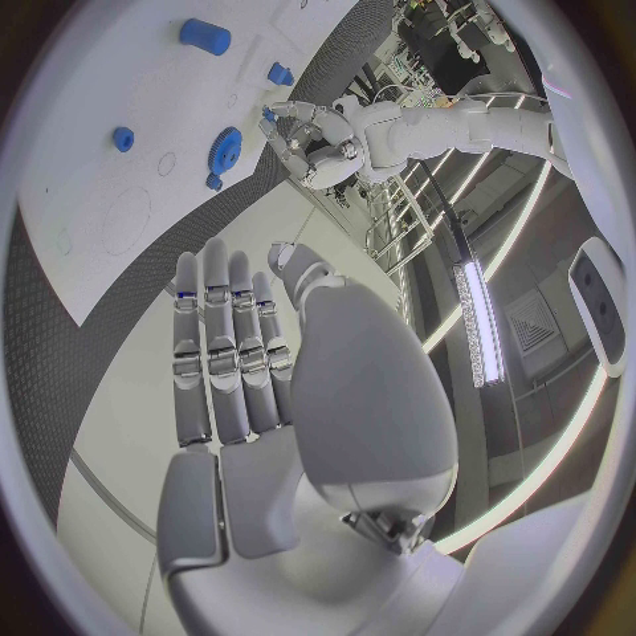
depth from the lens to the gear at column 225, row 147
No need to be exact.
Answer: 18 cm
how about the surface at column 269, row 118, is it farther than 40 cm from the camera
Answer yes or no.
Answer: no
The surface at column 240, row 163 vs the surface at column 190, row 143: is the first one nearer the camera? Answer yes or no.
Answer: no
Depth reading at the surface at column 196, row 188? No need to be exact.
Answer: 20 cm
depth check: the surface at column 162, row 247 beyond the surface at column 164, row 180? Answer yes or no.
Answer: yes
